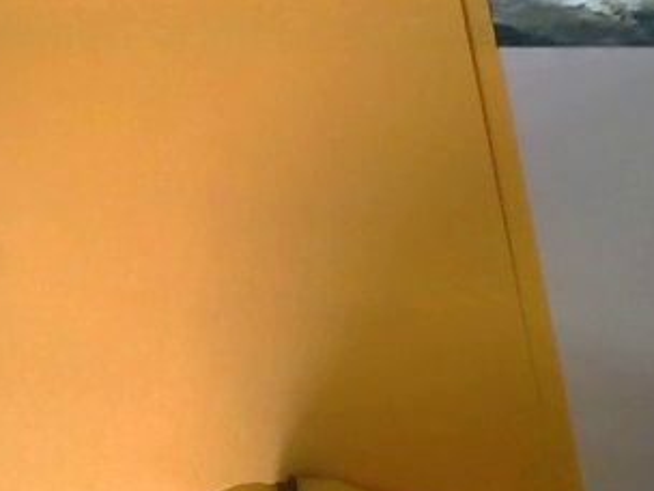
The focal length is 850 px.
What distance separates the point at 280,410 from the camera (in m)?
0.092

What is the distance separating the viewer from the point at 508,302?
0.244ft

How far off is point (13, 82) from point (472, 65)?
0.056m

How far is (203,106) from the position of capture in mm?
84

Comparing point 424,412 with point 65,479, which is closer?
point 424,412

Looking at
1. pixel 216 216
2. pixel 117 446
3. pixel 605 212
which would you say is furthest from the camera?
pixel 117 446

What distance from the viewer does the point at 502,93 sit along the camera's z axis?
0.068 m

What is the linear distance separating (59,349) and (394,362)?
0.161 feet

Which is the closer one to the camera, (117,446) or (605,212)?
(605,212)

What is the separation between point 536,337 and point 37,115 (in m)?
0.061

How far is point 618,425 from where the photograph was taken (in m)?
0.073

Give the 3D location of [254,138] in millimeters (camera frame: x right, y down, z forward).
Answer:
(-7, -10, 82)

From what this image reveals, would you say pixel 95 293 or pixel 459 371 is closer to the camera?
pixel 459 371

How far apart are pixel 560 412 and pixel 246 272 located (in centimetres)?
3.3

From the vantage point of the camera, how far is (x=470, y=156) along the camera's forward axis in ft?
0.235

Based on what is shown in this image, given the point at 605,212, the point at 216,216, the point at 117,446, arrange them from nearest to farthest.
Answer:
the point at 605,212, the point at 216,216, the point at 117,446

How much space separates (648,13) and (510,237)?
0.021 meters

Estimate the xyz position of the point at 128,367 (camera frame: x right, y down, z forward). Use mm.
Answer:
(-24, 15, 103)

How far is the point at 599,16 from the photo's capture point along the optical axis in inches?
2.47

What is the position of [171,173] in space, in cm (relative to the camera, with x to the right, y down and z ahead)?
(-1.7, -0.8, 8.9)

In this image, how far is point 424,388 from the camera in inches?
3.21

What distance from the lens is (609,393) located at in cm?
7.2
